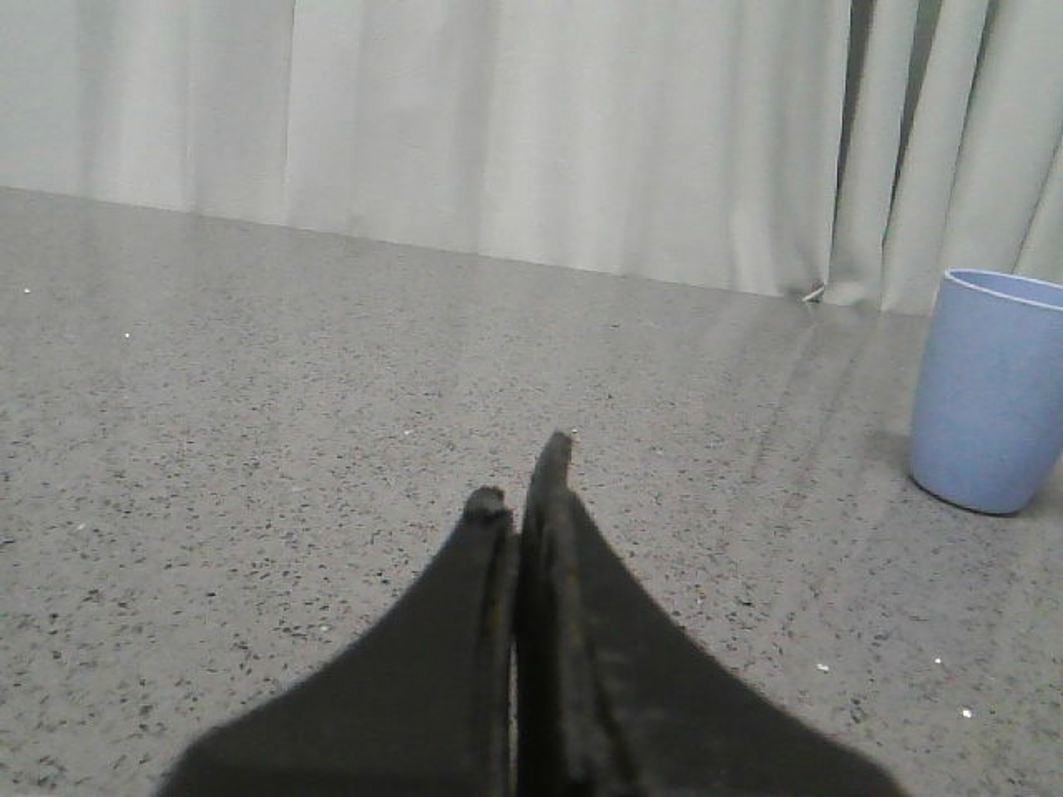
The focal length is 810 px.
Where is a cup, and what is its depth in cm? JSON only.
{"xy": [995, 394], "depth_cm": 36.9}
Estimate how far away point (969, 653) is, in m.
0.285
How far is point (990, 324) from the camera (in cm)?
36.4
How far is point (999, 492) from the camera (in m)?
0.385
